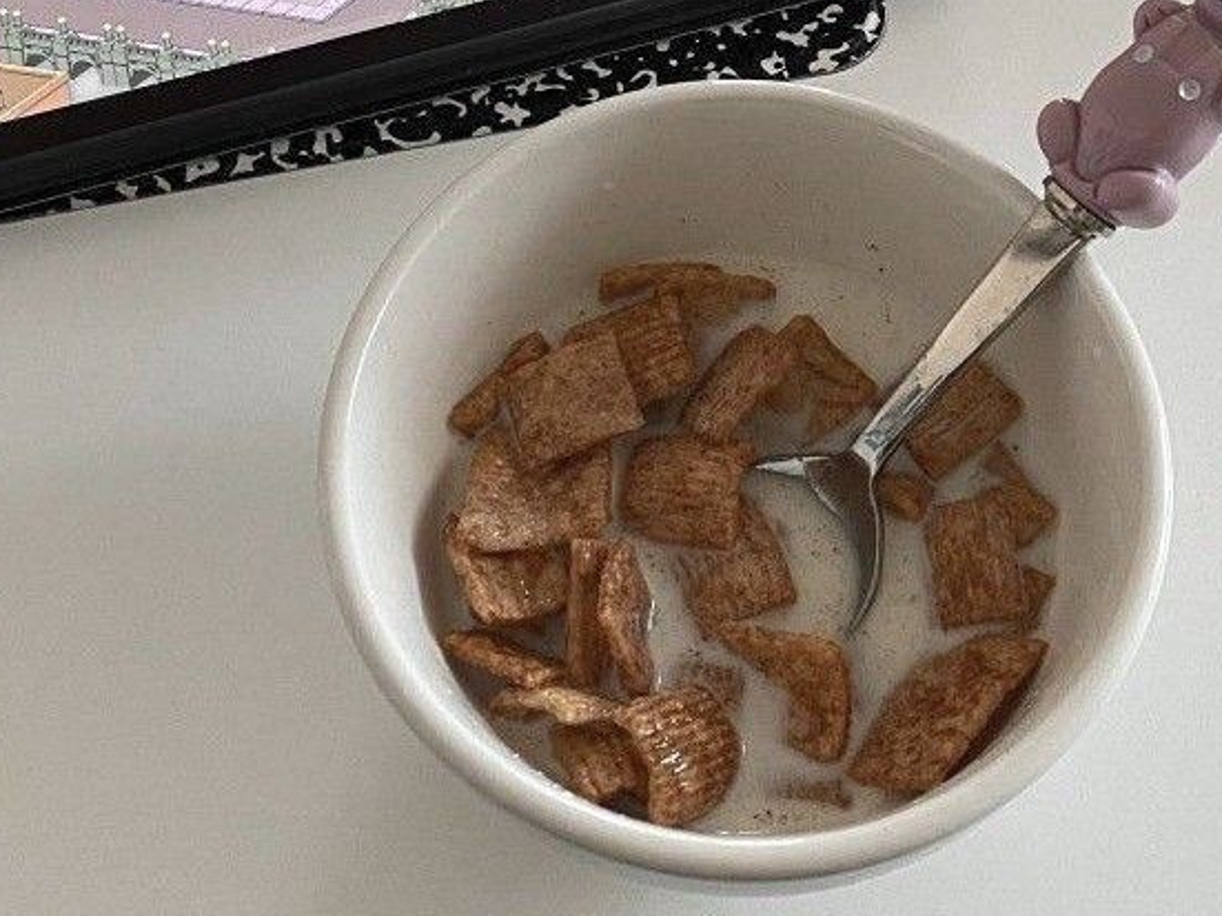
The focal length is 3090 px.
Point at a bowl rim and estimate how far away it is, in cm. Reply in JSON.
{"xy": [673, 841], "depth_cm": 47.8}
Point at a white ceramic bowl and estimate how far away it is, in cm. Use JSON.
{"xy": [848, 265], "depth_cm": 59.0}
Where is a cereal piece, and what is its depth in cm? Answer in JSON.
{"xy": [943, 713], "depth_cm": 52.6}
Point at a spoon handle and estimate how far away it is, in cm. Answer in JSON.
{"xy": [983, 316], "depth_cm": 53.6}
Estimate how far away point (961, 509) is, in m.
0.557
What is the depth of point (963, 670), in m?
0.533
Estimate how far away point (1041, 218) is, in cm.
53.1
